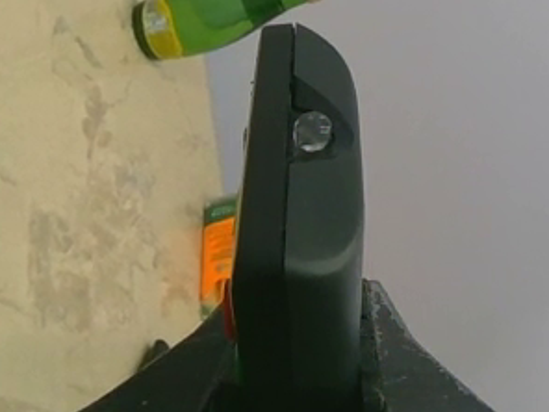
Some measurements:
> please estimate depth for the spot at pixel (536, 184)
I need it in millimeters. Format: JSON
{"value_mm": 809}
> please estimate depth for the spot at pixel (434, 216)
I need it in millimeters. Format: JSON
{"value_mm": 839}
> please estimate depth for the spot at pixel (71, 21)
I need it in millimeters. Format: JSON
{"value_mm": 599}
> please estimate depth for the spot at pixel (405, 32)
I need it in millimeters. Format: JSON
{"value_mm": 885}
